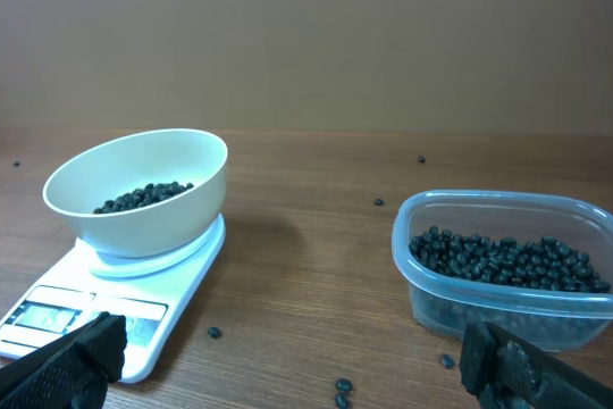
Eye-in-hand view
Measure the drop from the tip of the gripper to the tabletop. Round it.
0.17 metres
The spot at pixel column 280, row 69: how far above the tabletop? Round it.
0.10 metres
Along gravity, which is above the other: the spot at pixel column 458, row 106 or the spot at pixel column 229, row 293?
the spot at pixel column 458, row 106
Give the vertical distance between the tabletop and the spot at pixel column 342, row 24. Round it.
0.16 metres
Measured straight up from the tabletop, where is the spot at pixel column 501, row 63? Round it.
0.10 metres
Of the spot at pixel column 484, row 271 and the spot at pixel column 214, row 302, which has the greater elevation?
the spot at pixel column 484, row 271
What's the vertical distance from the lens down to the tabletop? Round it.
0.26 metres
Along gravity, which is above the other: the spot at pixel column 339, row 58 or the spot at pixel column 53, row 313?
the spot at pixel column 339, row 58
